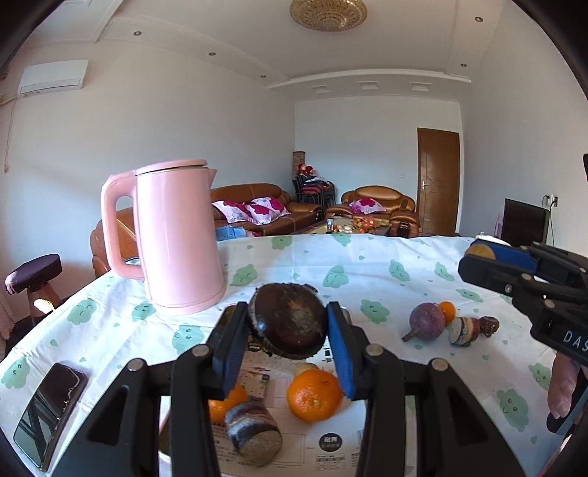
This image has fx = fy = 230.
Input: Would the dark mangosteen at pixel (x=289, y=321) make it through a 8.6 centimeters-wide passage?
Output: yes
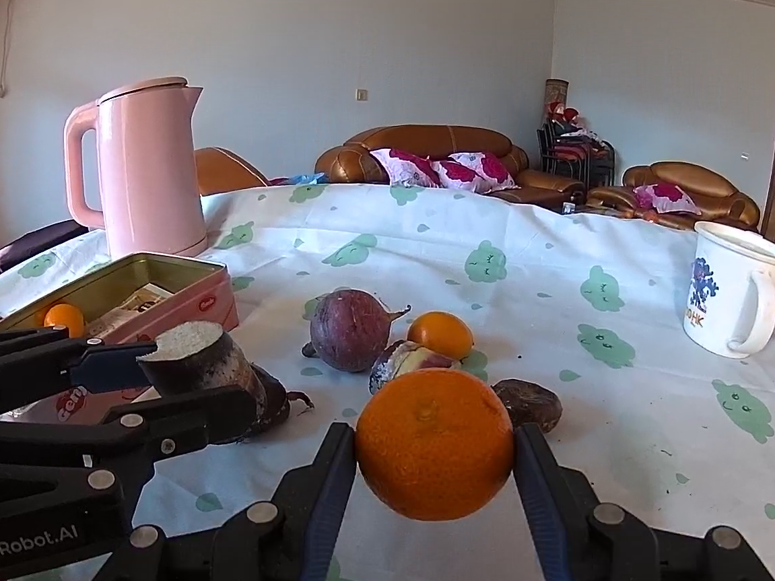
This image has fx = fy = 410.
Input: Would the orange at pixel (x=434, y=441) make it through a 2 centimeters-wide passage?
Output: no
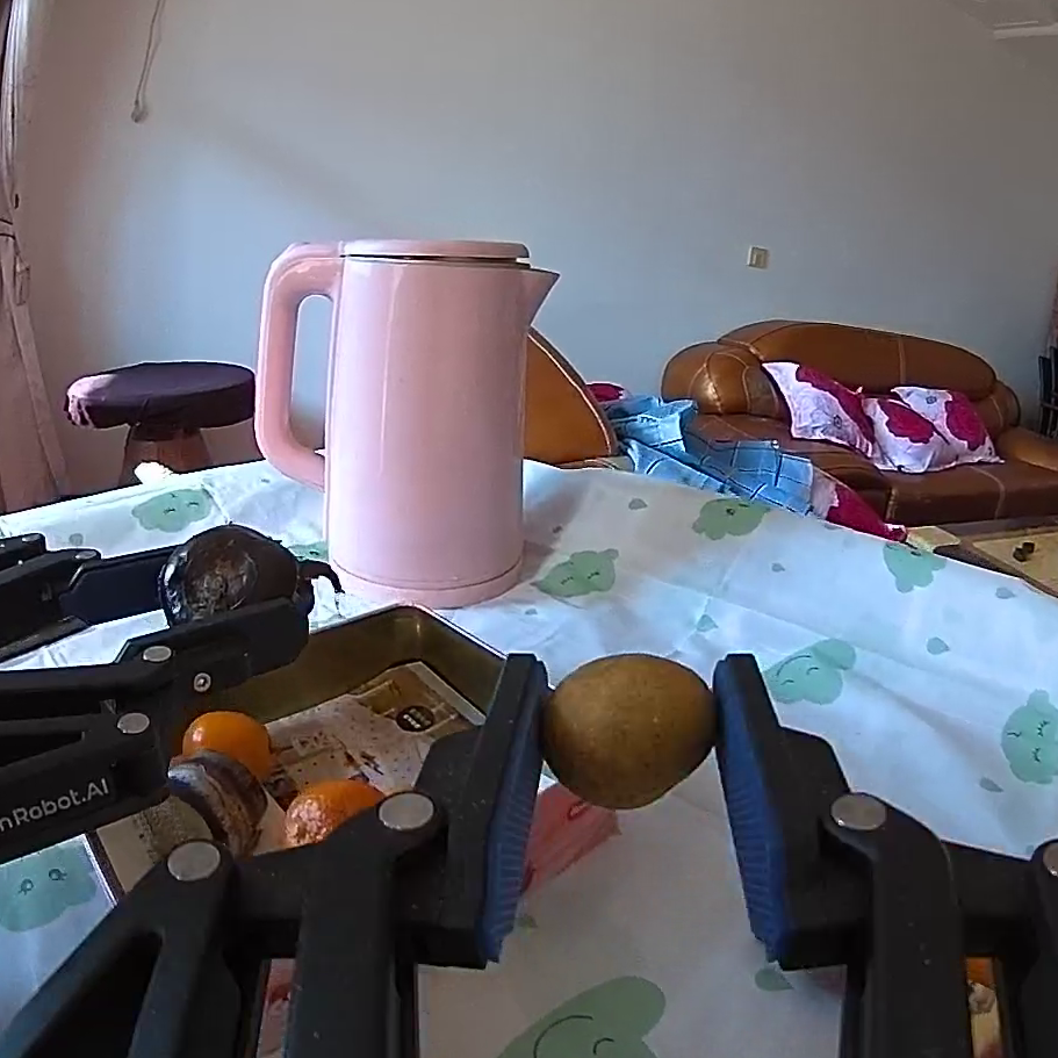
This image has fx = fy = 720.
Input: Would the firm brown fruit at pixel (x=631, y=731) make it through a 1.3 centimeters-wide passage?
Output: no
